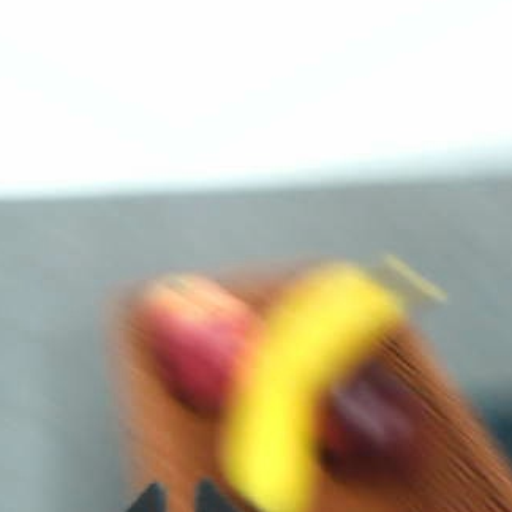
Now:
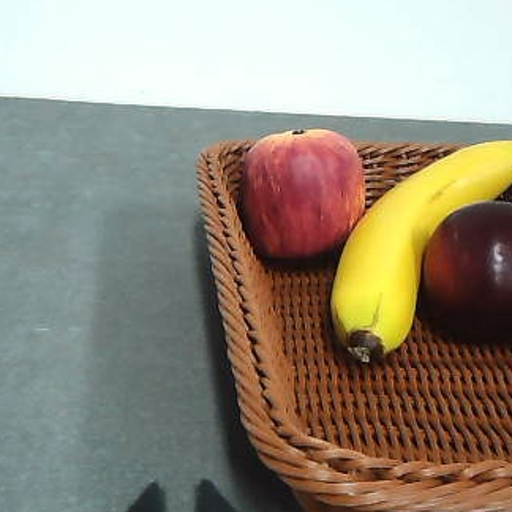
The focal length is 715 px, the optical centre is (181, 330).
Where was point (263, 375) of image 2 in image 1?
out of view
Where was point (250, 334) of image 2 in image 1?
out of view
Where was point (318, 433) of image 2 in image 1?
out of view
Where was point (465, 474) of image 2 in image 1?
out of view
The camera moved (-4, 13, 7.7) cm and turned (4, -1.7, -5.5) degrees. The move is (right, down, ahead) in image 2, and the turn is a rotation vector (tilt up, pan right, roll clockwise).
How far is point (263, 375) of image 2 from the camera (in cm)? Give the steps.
In image 1: out of view, so can't triangulate
Depth: about 24.6 cm
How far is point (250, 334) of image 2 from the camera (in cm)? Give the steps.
In image 1: out of view, so can't triangulate
Depth: about 26.3 cm
